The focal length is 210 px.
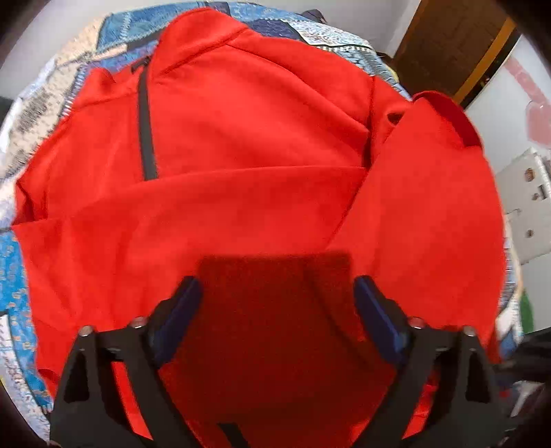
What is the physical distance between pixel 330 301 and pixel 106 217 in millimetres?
170

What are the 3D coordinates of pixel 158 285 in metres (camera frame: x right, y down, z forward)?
(-0.074, 0.041, 0.115)

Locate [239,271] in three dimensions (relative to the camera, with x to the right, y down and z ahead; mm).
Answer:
(-21, 29, 119)

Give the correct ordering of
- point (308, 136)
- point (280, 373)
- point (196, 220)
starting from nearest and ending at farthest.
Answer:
point (280, 373), point (196, 220), point (308, 136)

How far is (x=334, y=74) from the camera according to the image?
15.9cm

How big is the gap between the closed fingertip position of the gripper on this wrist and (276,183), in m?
0.060

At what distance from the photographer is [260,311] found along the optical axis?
11.2 cm

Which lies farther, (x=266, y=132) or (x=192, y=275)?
(x=266, y=132)

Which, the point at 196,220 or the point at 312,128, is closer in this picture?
the point at 196,220

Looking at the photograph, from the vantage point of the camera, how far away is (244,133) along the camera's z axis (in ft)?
0.442

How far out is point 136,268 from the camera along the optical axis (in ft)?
0.391

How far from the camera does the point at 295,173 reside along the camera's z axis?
13.7 cm

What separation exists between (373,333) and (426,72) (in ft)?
6.751

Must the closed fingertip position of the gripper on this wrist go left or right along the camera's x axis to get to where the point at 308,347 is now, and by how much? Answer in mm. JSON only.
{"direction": "right", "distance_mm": 19}

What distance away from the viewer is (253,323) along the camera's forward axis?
0.109m

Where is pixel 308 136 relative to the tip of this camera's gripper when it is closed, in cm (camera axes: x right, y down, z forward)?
(2.4, -9.7, 1.4)

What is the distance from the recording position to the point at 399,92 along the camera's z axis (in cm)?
22.7

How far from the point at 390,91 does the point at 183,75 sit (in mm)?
193

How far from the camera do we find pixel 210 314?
11.0 cm

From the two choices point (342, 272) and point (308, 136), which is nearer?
point (342, 272)

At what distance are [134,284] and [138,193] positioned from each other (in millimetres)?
63

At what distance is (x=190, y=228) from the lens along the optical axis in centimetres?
12.2

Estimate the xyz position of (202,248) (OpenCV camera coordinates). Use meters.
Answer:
(-0.044, 0.016, 0.121)

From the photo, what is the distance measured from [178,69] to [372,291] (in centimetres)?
20.9

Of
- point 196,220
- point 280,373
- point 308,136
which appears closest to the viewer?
point 280,373

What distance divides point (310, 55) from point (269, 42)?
0.136 feet

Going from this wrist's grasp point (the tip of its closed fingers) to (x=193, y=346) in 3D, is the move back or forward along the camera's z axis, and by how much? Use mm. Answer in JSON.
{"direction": "back", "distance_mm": 27}
